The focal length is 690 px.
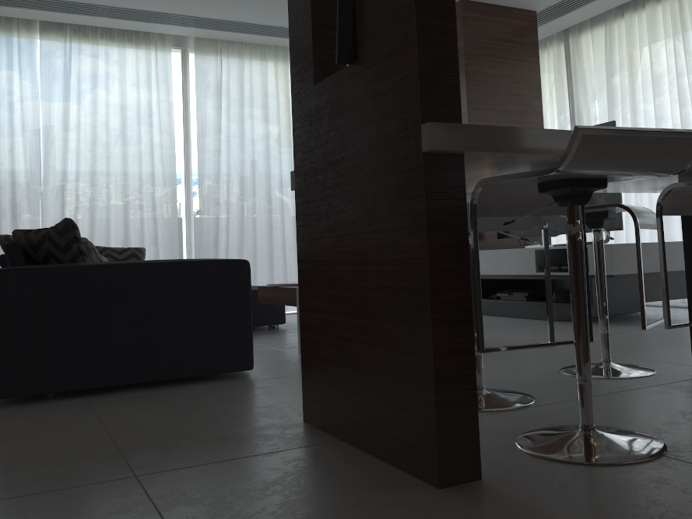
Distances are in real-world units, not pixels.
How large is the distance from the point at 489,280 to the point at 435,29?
417 cm

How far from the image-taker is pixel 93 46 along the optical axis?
581 centimetres

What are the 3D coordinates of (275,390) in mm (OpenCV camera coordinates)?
(-263, 489, 2631)

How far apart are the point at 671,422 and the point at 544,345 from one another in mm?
395

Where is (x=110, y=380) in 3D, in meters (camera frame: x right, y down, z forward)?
(-0.91, 0.46, 2.69)

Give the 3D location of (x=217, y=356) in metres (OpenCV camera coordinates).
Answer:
(-0.53, 0.40, 2.88)

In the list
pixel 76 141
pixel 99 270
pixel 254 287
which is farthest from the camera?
pixel 76 141

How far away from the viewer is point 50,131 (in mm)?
5684

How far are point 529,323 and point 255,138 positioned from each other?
3.18 metres

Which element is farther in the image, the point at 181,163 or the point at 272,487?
the point at 181,163

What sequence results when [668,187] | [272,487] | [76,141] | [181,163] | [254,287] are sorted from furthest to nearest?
[181,163] → [76,141] → [254,287] → [668,187] → [272,487]

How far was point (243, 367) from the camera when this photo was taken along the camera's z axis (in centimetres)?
292

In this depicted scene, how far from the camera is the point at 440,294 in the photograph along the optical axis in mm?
1461

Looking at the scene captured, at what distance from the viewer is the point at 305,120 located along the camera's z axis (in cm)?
201

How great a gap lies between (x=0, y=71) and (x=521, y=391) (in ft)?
16.5

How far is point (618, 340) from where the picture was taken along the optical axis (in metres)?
3.60

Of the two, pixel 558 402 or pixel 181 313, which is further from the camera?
pixel 181 313

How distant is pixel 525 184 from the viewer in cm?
183

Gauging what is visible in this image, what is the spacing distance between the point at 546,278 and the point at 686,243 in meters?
0.83

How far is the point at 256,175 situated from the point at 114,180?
4.18 ft

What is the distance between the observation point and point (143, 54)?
238 inches

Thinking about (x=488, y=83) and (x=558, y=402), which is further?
(x=488, y=83)

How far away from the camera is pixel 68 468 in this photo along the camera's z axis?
172cm
